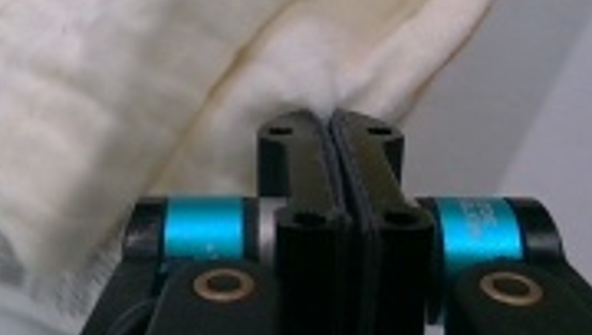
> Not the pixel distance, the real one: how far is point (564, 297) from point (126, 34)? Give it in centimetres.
Looks like 9.0 cm.
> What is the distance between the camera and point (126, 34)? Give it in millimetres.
Somewhere near 130 mm.
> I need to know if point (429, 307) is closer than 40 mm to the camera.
no
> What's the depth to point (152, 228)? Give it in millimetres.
I'd estimate 86 mm.
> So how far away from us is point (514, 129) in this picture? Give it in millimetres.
It's about 160 mm away.
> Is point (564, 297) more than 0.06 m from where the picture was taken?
yes
